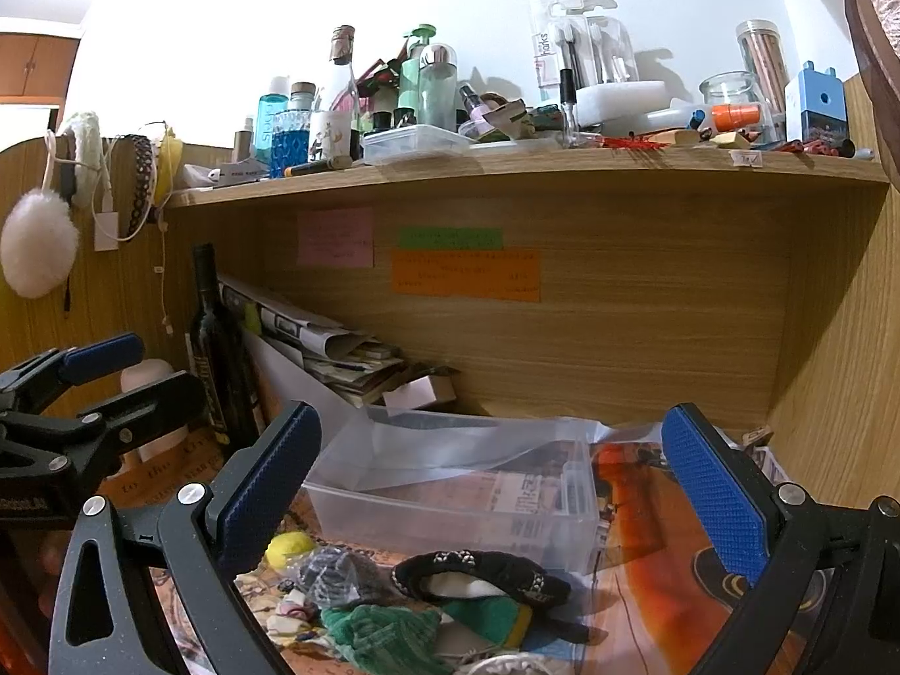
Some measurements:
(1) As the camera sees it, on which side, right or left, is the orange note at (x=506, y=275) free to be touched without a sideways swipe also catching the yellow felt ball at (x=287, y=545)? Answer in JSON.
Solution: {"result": "right"}
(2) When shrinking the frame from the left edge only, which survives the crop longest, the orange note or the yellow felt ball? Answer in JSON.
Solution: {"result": "the orange note"}
